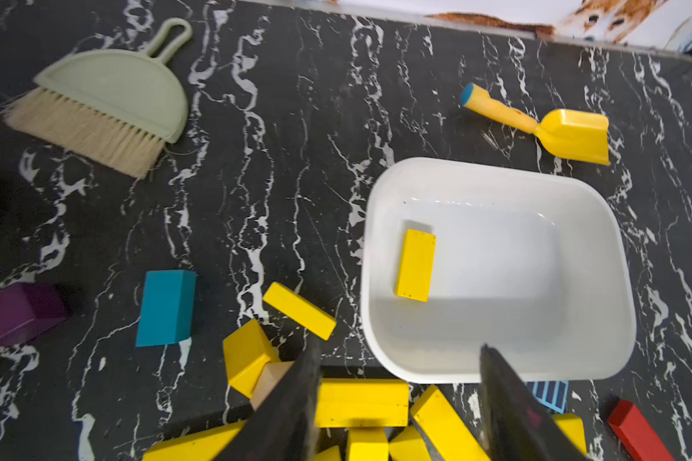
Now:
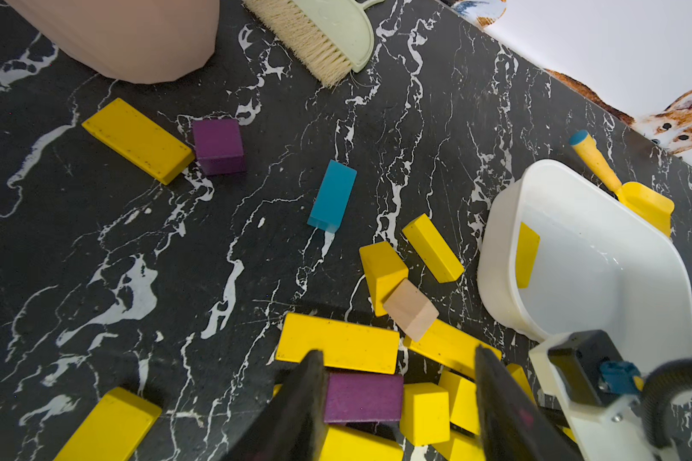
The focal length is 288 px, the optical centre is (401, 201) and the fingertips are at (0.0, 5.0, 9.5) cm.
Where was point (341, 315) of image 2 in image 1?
[218, 420]
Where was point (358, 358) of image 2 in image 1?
out of view
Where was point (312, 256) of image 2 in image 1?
[170, 372]
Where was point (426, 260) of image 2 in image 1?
[301, 322]
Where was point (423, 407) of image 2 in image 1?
out of view
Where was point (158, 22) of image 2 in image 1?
out of view
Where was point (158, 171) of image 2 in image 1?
out of view
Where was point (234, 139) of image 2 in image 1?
[21, 307]
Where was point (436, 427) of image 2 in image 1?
out of view
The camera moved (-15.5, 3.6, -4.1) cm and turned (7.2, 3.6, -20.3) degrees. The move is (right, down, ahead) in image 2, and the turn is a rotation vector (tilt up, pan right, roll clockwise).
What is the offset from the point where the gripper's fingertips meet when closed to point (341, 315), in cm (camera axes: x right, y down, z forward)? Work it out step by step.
Same point in image 1: (218, 420)
Lens distortion: small
Without the rotation = (218, 420) rotated by (-7.2, -3.6, 20.3) degrees = (88, 400)
Disparity in x = 88 - 341 = -253 px
Pixels from centre = 88 - 401 = -313 px
Depth = (focal length * move right - pixels from centre * move ahead) / disparity = (288 * (-15.5) - (-313) * (-4.1)) / (-253) = (-4464 - 1283.3) / (-253) = -5747.3 / (-253) = 22.7 cm
Right of the camera ≈ -4.8 cm
Down from the camera ≈ 8.4 cm
From the fingertips = (right, down, depth) - fingertips = (-4.8, 8.4, 22.7) - (0.0, 5.0, 9.5) = (-4.8, 3.4, 13.2) cm
Would closing now pinch that exact spot? no
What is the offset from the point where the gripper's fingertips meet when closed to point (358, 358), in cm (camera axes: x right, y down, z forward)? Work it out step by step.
Same point in image 1: out of view, so can't triangulate
Estimated depth ≈ 21.6 cm
Right of the camera ≈ -3.2 cm
Down from the camera ≈ 11.1 cm
From the fingertips = (right, down, depth) - fingertips = (-3.2, 11.1, 21.6) - (0.0, 5.0, 9.5) = (-3.2, 6.1, 12.1) cm
Would closing now pinch that exact spot? no
